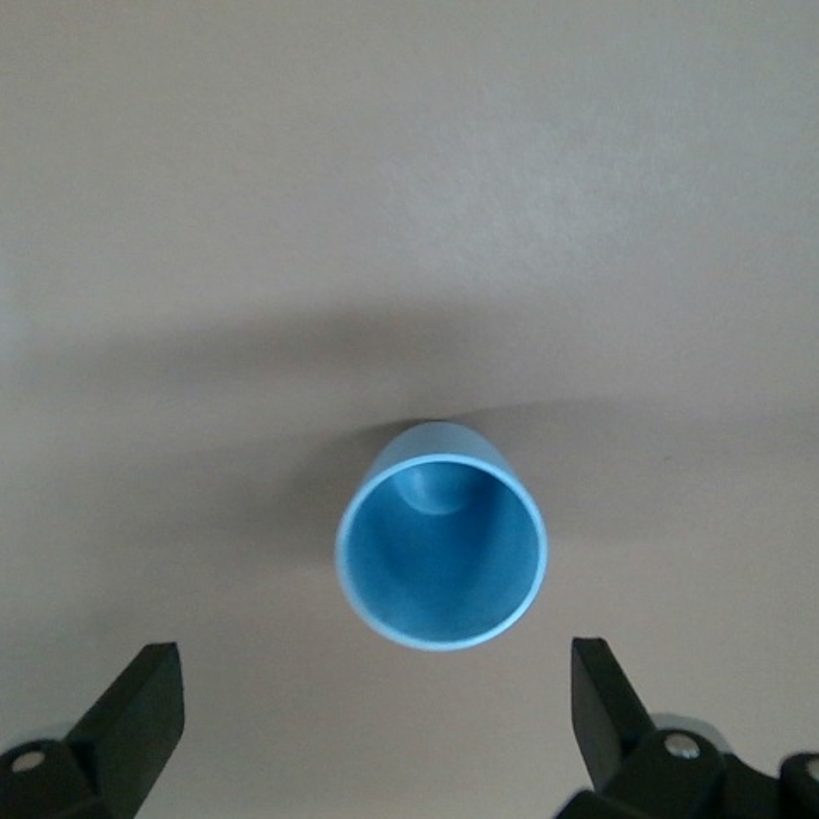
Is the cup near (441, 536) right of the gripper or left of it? right
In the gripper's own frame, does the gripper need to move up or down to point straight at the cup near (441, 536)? down
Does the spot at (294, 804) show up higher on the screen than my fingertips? no
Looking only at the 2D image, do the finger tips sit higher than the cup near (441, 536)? no
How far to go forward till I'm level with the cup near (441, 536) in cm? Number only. 16.7
